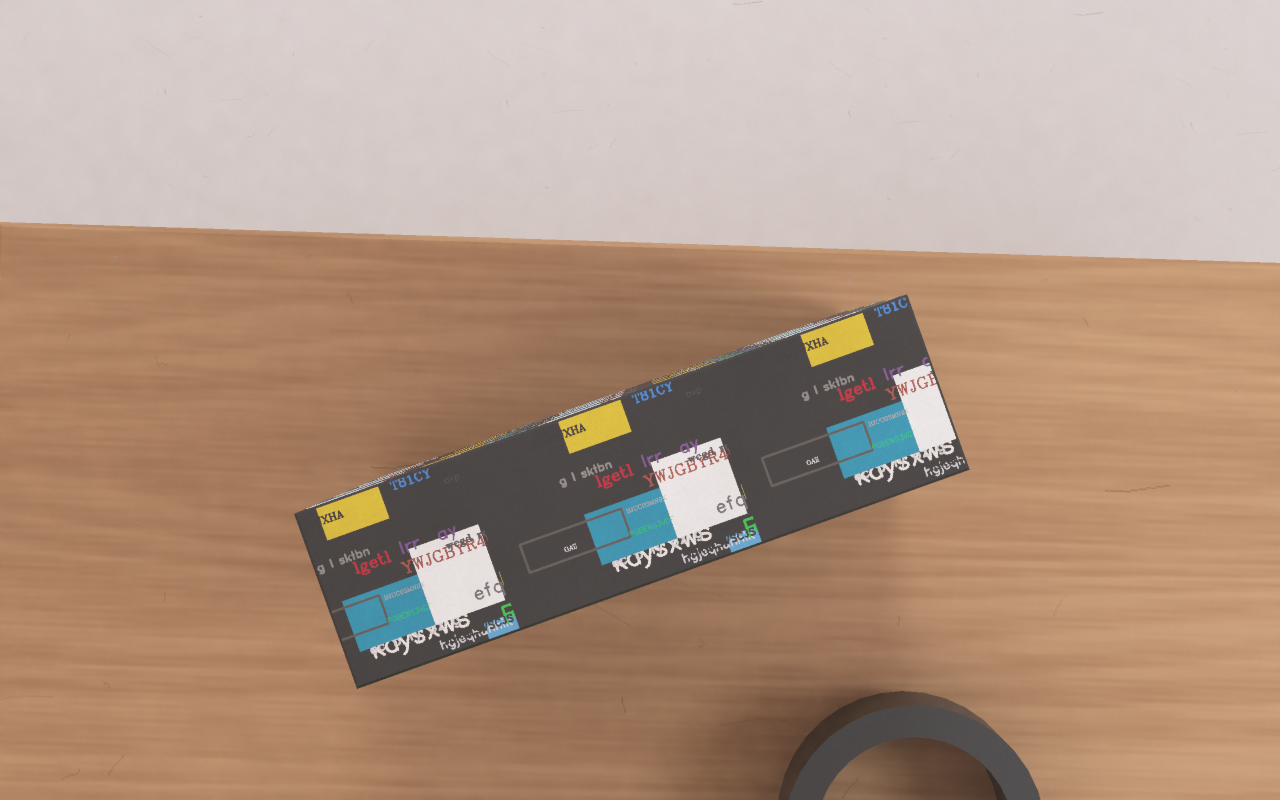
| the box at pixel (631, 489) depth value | 85.7cm |
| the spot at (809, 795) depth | 108.2cm |
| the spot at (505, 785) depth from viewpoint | 113.0cm |
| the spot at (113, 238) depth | 112.8cm |
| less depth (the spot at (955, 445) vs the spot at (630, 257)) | the spot at (955, 445) |
